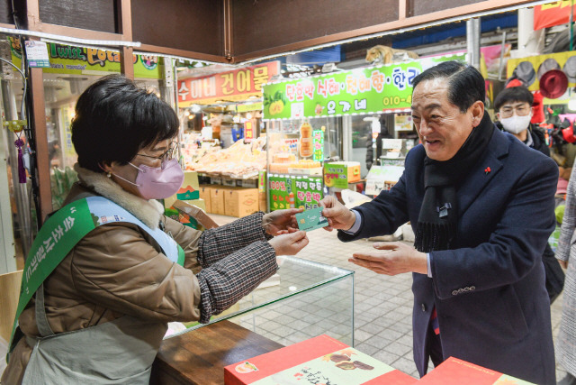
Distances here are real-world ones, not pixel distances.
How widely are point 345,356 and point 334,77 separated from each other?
6.35 m

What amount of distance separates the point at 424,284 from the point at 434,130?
586 millimetres

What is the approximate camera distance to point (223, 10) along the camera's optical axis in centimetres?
272

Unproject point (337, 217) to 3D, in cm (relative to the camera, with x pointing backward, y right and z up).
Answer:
(-179, 21, -11)

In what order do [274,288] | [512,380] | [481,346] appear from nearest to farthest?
[512,380], [481,346], [274,288]

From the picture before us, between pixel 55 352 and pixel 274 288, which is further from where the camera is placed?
pixel 274 288

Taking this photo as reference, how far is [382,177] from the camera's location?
22.0ft

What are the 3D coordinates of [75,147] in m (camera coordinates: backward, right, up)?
(-1.31, -0.67, 0.14)

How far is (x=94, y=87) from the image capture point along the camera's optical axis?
1.26 meters

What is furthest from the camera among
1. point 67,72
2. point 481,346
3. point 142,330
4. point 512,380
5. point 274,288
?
point 67,72

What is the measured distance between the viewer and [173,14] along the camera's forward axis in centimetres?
249

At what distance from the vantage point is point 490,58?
873 cm

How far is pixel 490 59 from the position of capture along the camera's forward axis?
871 centimetres

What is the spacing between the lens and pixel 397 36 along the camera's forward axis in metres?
12.9

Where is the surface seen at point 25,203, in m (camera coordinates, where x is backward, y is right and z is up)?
(-3.92, -2.46, -0.10)

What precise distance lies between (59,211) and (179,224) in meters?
0.64

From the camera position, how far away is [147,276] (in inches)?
45.1

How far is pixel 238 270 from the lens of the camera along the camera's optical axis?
4.40 feet

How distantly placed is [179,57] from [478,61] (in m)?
4.77

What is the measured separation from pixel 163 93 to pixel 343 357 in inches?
121

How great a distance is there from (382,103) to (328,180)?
1608 mm

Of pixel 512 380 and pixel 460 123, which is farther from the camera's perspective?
pixel 460 123
